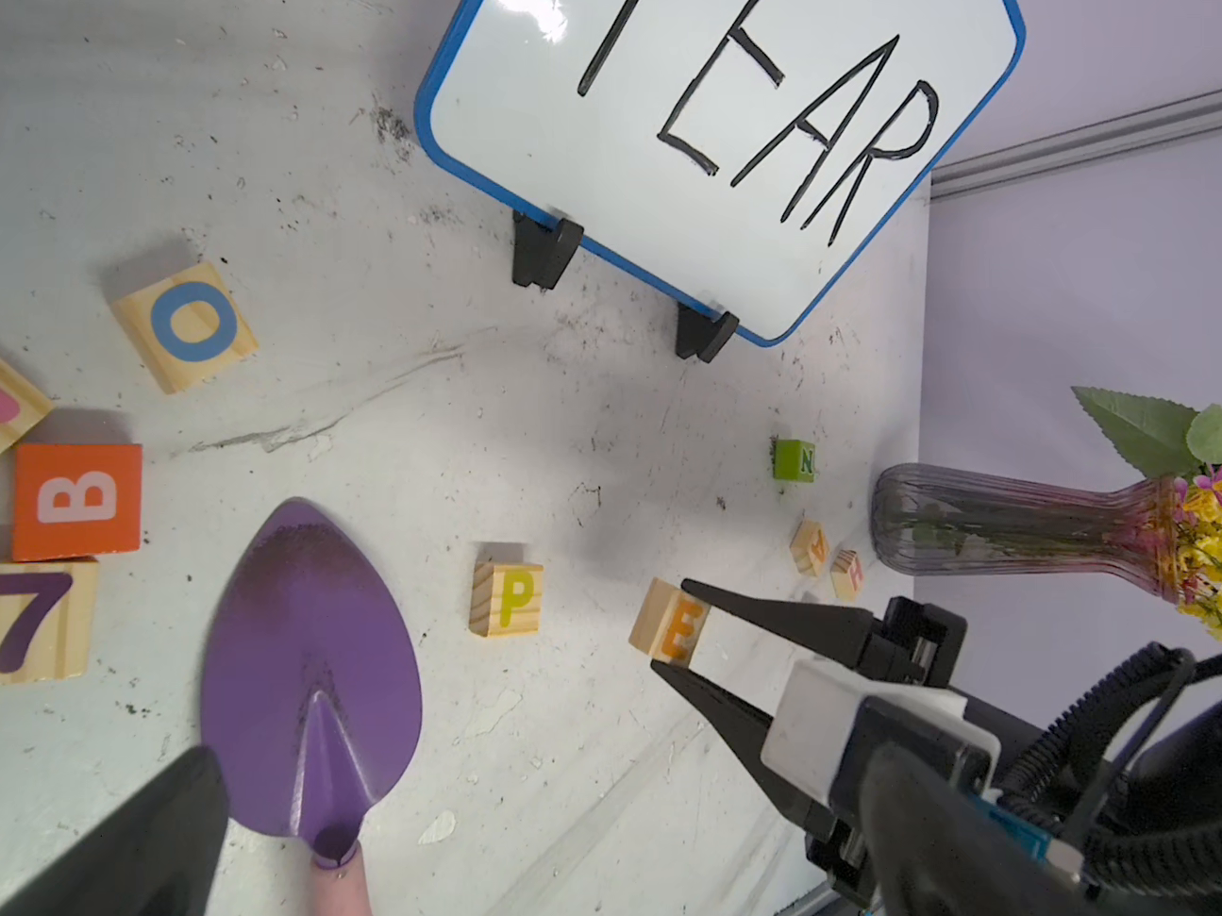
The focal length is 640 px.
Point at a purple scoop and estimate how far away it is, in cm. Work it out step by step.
Location: (313, 697)
Edges: (209, 638), (420, 719)
Size in the image = √((420 - 209)² + (719 - 638)²) = 226 px
True size ≈ 7.7 cm
Depth = focal length · true size / size in the image = 640 · 7.7 / 226 = 21.8 cm
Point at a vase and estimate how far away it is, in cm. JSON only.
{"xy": [955, 520], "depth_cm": 58.9}
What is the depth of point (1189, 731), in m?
0.194
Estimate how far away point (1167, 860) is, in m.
0.183
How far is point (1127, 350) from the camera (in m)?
0.676
